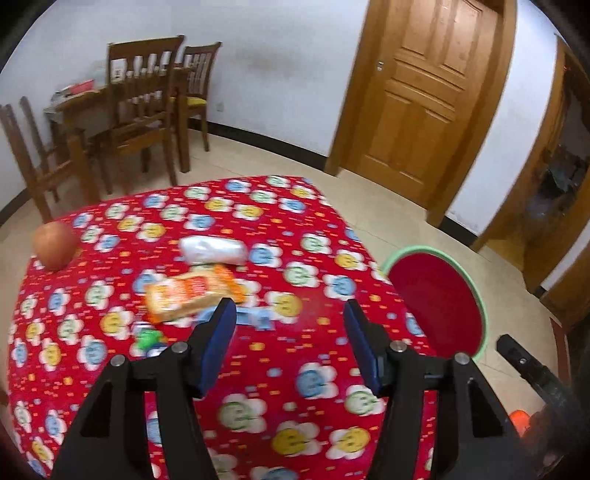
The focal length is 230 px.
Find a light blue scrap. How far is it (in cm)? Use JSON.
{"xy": [254, 318], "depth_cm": 20.1}
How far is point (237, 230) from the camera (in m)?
0.298
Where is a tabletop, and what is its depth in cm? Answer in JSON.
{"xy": [295, 259], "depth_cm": 28.0}
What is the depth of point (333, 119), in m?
1.420
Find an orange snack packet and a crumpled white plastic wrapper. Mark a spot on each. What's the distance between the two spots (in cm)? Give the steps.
Orange snack packet: pixel (191, 291), depth ≈ 19.9 cm
Crumpled white plastic wrapper: pixel (213, 252), depth ≈ 23.5 cm
Difference in the image plane ≈ 3.8 cm
Depth difference = 23.5 - 19.9 = 3.6 cm
Total distance = √(difference in the image plane² + depth difference²) = √(3.8² + 3.6²) = 5.2 cm
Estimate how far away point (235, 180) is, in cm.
38.7
